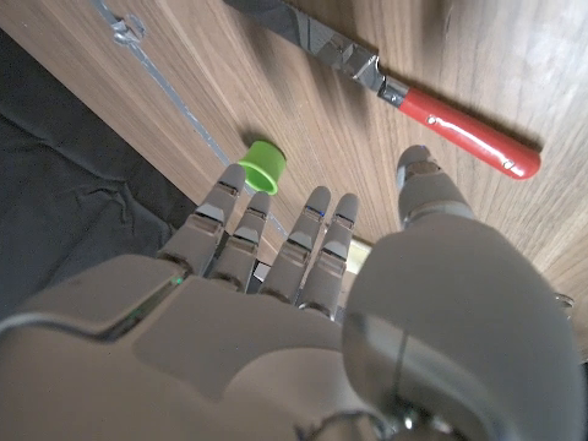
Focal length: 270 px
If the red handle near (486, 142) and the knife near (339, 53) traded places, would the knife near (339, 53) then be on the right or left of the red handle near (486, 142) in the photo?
Right.
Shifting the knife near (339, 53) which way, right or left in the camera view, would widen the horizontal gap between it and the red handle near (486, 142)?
Left.
